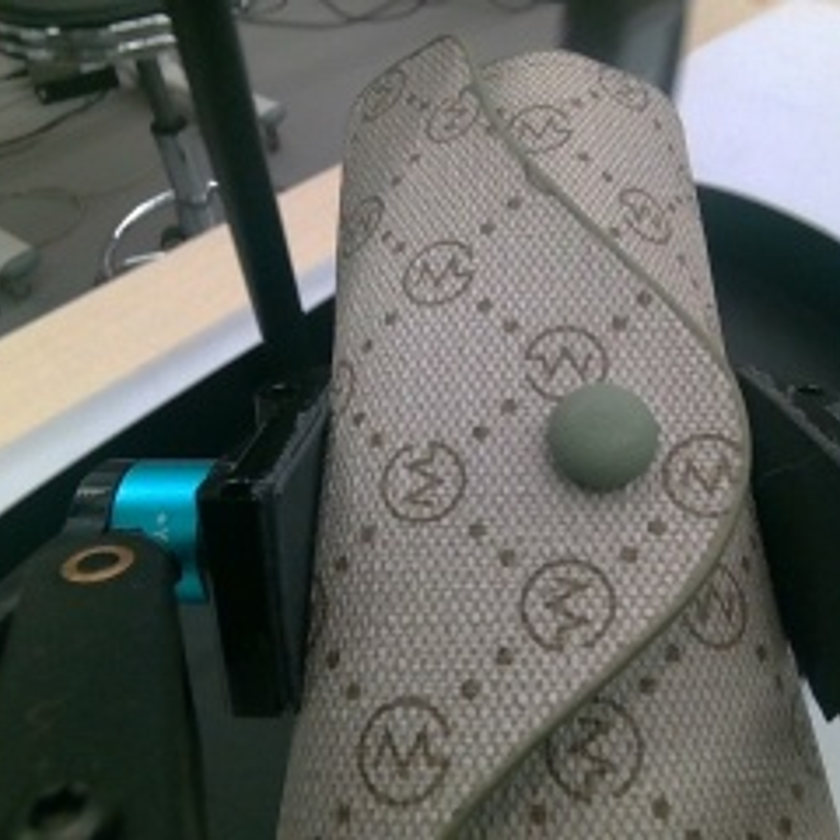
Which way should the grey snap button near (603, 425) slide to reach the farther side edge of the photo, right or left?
Left.
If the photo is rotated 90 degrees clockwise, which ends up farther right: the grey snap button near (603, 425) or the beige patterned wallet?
The grey snap button.
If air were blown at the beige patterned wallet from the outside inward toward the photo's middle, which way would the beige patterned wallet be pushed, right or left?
Left.
